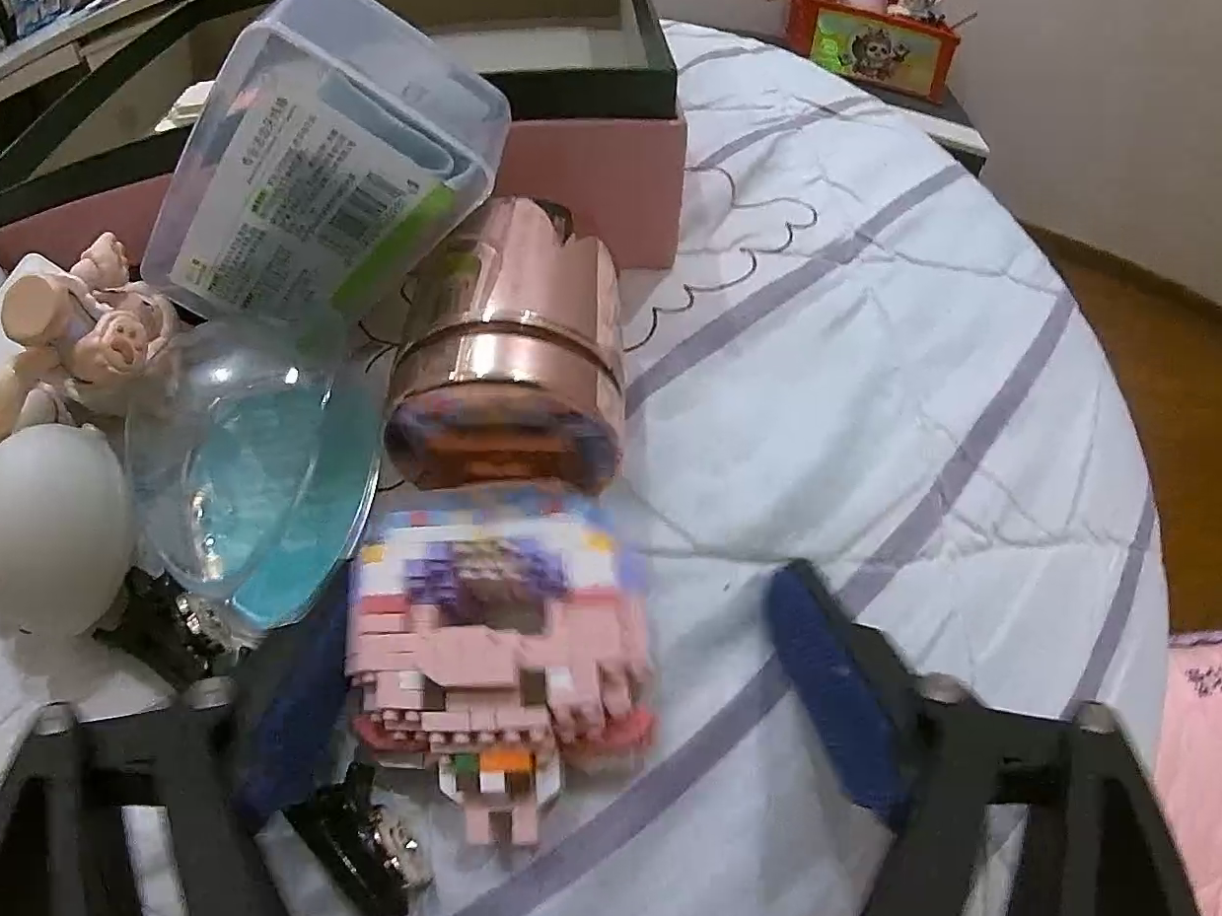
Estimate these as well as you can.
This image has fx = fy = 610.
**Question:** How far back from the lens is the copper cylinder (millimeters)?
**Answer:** Roughly 99 millimeters from the viewpoint.

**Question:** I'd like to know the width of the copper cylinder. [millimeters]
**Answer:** Something like 41 millimeters.

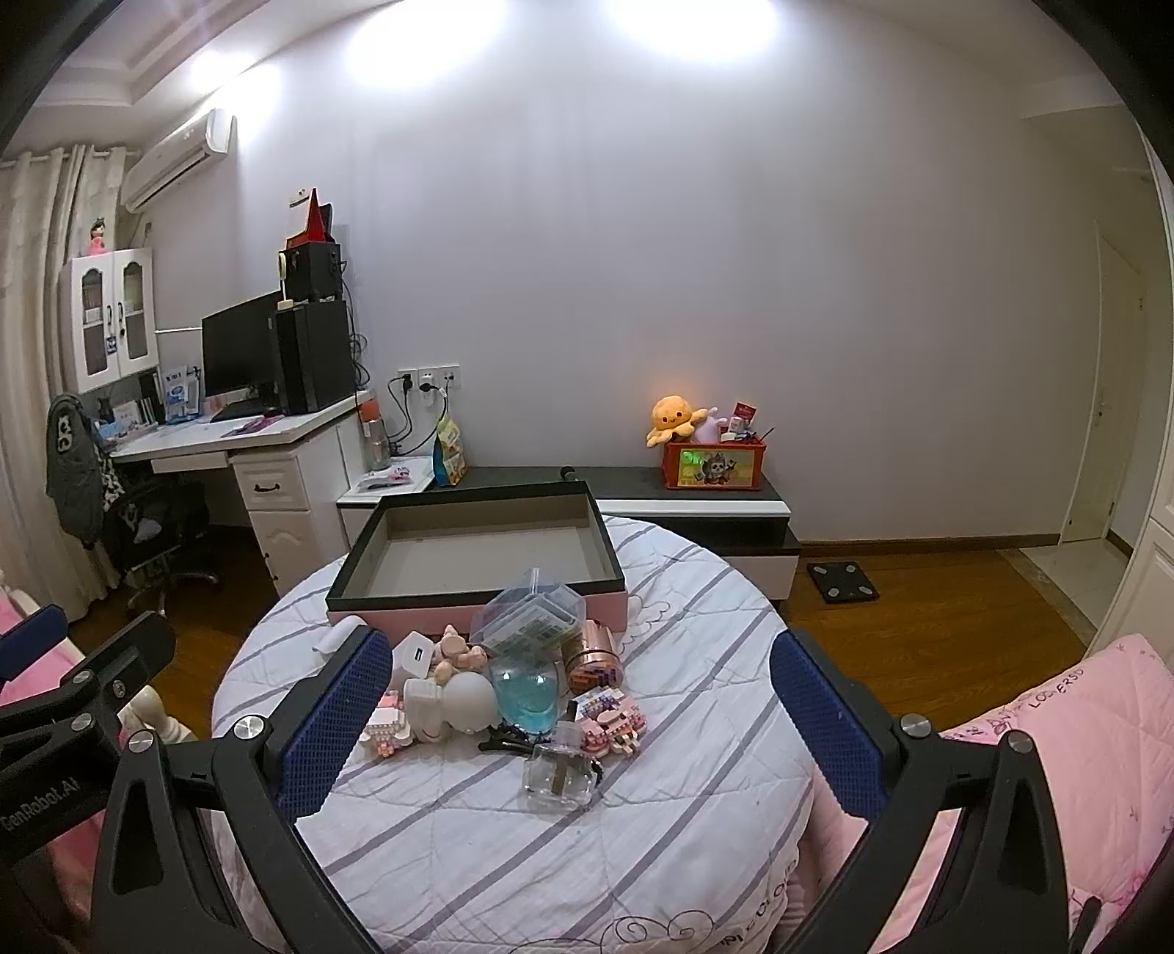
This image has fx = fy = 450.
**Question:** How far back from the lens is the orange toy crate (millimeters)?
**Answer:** Roughly 1414 millimeters from the viewpoint.

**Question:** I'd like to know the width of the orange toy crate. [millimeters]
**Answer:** Something like 148 millimeters.

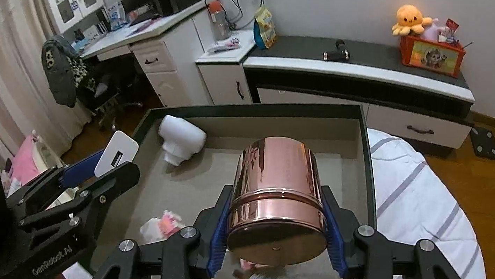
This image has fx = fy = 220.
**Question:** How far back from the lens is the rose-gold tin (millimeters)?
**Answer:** Roughly 77 millimeters from the viewpoint.

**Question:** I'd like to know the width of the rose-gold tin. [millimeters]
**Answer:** Something like 39 millimeters.

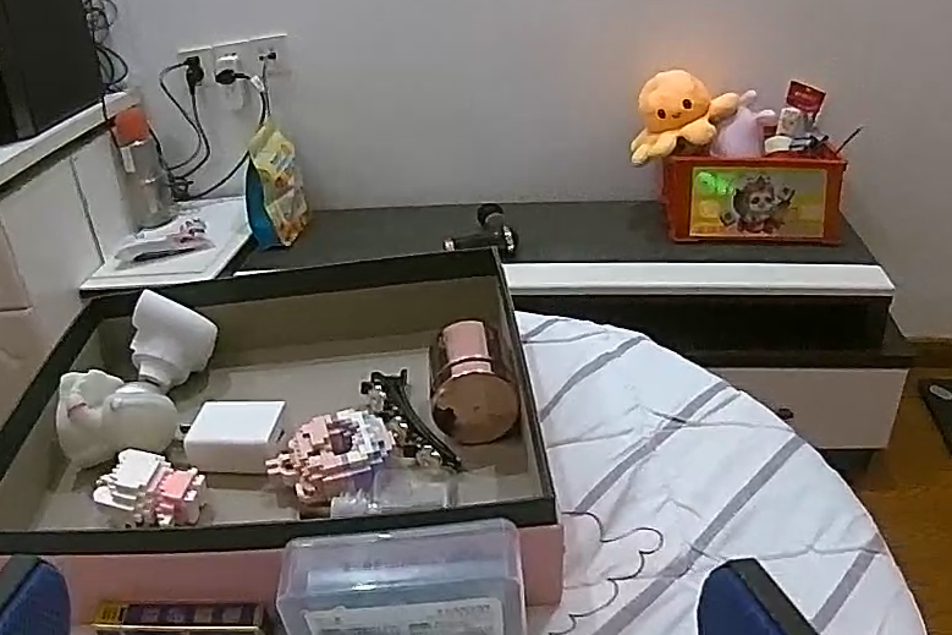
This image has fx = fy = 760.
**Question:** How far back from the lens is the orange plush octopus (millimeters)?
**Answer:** Roughly 1168 millimeters from the viewpoint.

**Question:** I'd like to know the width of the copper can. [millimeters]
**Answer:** Something like 41 millimeters.

